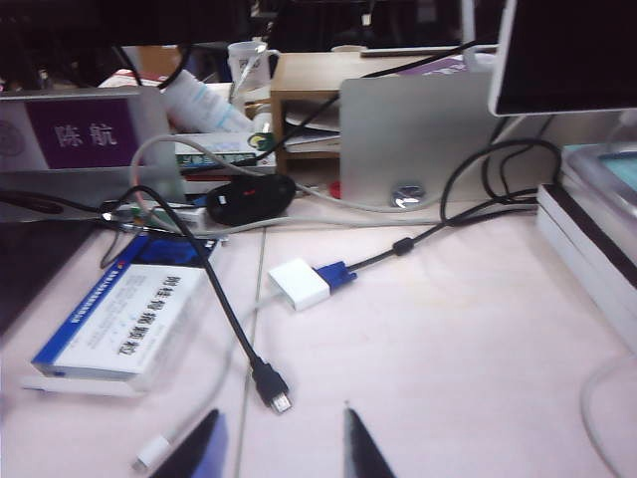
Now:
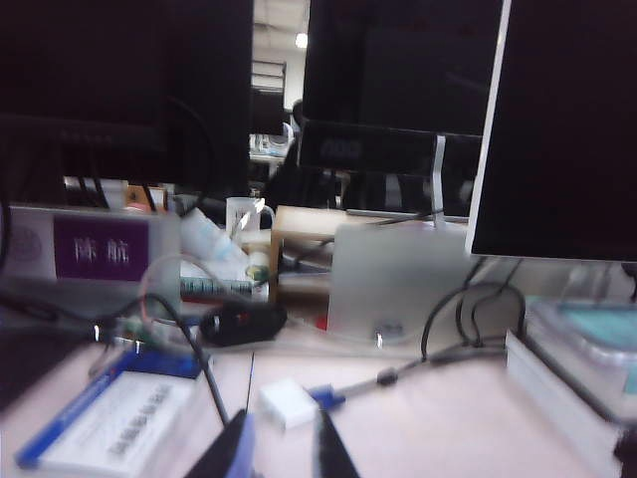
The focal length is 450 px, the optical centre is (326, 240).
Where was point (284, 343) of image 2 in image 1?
[296, 217]
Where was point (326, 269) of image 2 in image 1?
[335, 131]
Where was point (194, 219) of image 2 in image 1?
[184, 85]
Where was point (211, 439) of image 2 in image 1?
[223, 326]
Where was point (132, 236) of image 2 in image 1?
[114, 118]
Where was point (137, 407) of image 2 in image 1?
[146, 304]
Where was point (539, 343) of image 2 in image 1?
[574, 197]
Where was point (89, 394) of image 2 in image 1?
[98, 292]
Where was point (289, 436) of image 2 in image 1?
[300, 318]
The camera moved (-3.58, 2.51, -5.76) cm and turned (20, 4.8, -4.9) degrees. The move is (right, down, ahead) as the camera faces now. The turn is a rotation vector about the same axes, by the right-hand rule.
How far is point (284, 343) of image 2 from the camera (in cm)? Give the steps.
In image 1: (296, 217)
Lens distortion: small
Without the rotation = (296, 217) rotated by (-20, -4.8, 4.9) degrees = (250, 374)
Parallax in x = 250 − 284 = -34 px
Pixels from centre = 250 − 326 = -76 px
Depth = (focal length × move right − pixels from centre × move ahead) / parallax = (450 × (-3.58) − (-76) × (-5.76)) / (-34) = (-1611 − 437.76) / (-34) = -2048.76 / (-34) = 60.3 cm
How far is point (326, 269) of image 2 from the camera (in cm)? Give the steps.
In image 1: (335, 131)
Lens distortion: small
Without the rotation = (335, 131) rotated by (-20, -4.8, 4.9) degrees = (300, 290)
Parallax in x = 300 − 326 = -26 px
Pixels from centre = 300 − 326 = -26 px
Depth = (focal length × move right − pixels from centre × move ahead) / parallax = (450 × (-3.58) − (-26) × (-5.76)) / (-26) = (-1611 − 149.76) / (-26) = -1760.76 / (-26) = 67.7 cm
